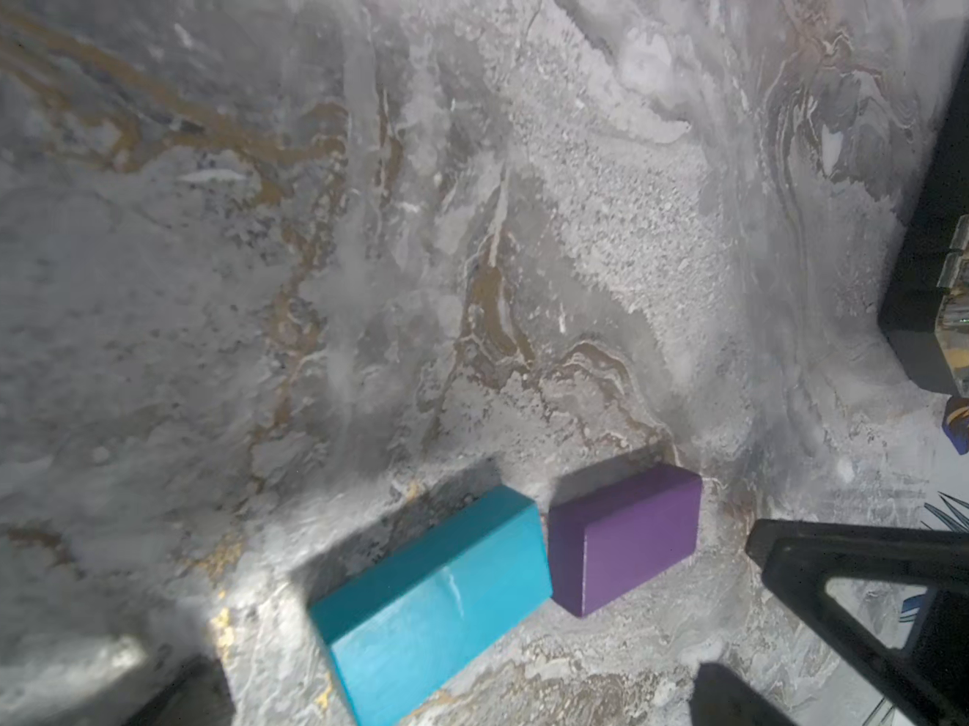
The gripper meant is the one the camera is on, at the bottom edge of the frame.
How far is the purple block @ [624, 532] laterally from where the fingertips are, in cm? The left-right offset of the purple block @ [624, 532] with respect to the end effector is 5.0 cm to the right.
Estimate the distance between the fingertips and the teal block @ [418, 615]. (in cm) The distance separating the teal block @ [418, 615] from the fingertips is 2.0 cm.
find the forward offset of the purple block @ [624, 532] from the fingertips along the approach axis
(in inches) In the gripper's forward direction, the gap from the tips to the purple block @ [624, 532] measures 2.2 in.
